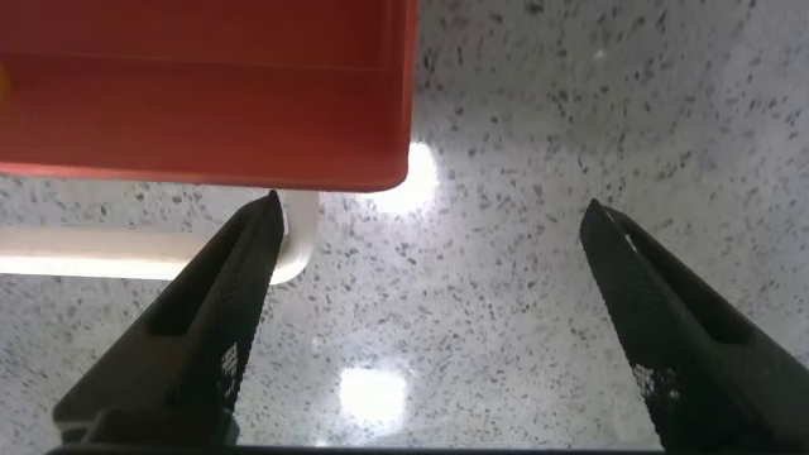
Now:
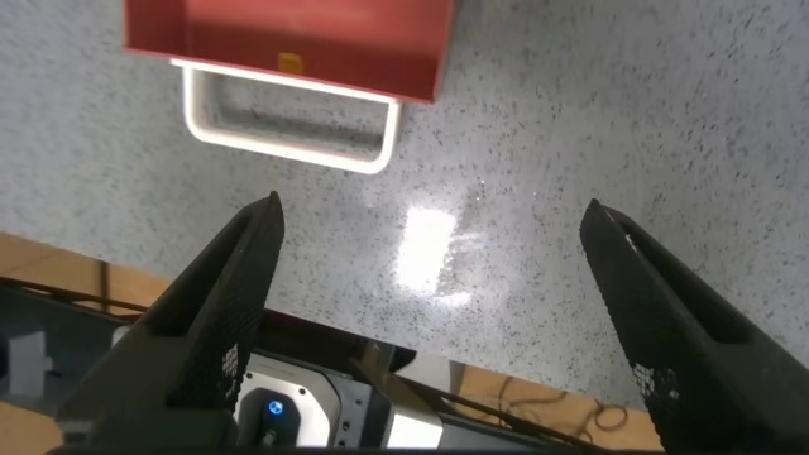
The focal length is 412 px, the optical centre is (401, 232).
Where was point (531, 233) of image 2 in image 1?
[567, 349]
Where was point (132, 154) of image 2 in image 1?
out of view
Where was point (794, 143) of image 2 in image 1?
out of view
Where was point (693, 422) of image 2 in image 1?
on the gripper
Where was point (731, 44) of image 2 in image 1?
out of view
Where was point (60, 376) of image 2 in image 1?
out of view
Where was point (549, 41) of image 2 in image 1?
[608, 70]
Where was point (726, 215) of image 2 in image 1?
out of view
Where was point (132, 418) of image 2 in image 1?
on the gripper
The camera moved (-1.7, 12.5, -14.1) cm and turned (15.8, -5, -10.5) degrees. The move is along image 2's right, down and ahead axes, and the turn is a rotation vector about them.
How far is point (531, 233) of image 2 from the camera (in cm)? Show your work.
Same point in image 1: (567, 349)
Lens distortion: small
Without the rotation = (567, 349) rotated by (-15.8, 5, 10.5) degrees = (598, 534)
Shift in y = 534 - 233 = 301 px
Pixels from centre = 534 - 232 = 302 px
Depth = (focal length × move down - pixels from centre × move ahead) / shift = (412 × 12.5 - 302 × (-14.1)) / 301 = (5150 - (-4258.2)) / 301 = 9408.2 / 301 = 31.3 cm
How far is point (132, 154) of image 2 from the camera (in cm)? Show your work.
Same point in image 1: out of view, so can't triangulate
Depth ≈ 34.2 cm
